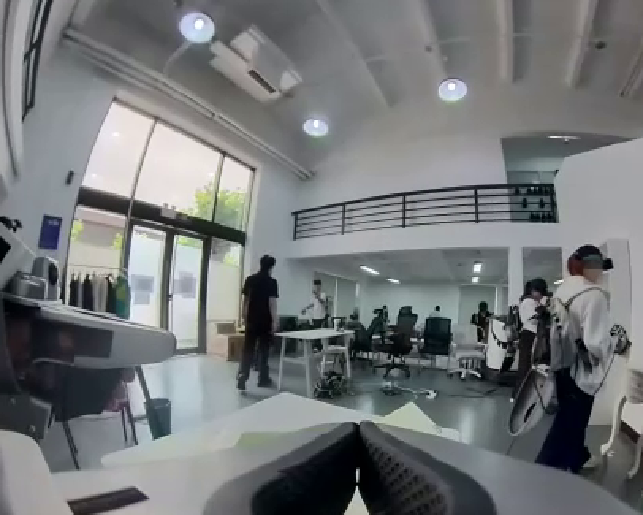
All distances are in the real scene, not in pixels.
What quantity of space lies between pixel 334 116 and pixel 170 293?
20.004 feet

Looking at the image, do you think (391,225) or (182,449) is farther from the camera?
(391,225)

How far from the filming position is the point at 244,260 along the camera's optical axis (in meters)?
6.216

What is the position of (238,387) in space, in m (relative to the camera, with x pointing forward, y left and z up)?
(3.091, 1.253, -1.800)

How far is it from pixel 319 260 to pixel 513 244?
5210 millimetres

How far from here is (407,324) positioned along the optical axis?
3946mm

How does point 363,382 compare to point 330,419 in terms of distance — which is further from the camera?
point 363,382

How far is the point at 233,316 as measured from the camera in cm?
588.4

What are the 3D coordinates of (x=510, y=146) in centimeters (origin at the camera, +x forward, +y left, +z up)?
(485.0, -455.9, 304.6)

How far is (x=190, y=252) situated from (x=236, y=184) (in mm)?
2167

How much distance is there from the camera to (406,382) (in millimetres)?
3289

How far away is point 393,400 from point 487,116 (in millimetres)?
6508

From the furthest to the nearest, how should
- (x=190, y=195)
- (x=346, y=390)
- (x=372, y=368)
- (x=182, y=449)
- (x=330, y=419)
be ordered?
(x=190, y=195)
(x=372, y=368)
(x=346, y=390)
(x=330, y=419)
(x=182, y=449)

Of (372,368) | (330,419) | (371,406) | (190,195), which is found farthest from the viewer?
(190,195)

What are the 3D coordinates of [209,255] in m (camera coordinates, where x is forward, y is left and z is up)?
(5.621, 2.640, 0.095)

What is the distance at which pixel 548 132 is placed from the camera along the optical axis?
3.884 metres

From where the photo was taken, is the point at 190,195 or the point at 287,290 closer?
the point at 190,195

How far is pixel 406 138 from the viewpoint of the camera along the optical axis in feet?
19.205

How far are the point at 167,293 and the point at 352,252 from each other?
4.258 m

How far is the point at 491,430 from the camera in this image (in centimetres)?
163.1

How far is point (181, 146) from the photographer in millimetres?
5135

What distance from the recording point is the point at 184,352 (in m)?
4.788

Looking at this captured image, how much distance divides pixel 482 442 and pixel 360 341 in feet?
10.410
